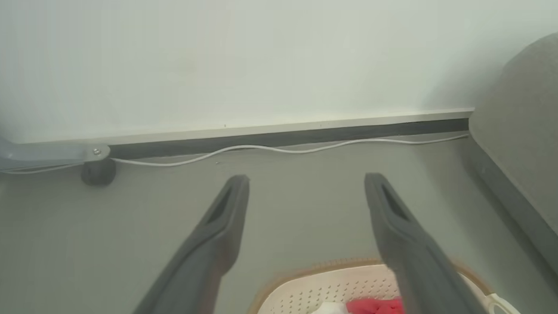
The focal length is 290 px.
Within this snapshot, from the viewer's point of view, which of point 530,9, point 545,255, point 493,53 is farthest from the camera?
point 493,53

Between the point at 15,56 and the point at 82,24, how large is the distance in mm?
131

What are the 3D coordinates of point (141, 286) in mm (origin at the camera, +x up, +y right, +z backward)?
(-207, -218, -479)

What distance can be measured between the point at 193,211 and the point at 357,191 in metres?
0.336

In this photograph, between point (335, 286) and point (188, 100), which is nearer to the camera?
point (335, 286)

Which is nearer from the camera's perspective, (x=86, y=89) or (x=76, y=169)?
(x=86, y=89)

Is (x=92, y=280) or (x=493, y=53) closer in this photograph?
(x=92, y=280)

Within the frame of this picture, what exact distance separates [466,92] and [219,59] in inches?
22.94

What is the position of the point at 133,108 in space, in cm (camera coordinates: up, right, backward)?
(9.6, -28.1, -60.0)

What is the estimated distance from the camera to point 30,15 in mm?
458

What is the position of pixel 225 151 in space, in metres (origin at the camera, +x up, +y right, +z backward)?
(0.014, -0.120, -0.694)

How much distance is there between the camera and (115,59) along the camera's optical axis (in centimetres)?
52.5

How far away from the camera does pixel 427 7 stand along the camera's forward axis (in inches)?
19.85

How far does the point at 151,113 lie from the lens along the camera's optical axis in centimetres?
61.4

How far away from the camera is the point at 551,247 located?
417 mm

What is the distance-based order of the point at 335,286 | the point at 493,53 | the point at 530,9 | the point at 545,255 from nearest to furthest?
the point at 335,286
the point at 545,255
the point at 530,9
the point at 493,53

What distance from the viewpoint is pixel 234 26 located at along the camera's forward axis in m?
0.503

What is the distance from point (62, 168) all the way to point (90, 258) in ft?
0.816

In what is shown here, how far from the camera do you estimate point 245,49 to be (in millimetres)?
535

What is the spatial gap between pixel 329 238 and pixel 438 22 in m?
0.465

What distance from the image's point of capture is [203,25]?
49.8 cm

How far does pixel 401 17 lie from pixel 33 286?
77.9cm

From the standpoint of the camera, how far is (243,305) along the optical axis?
0.454m
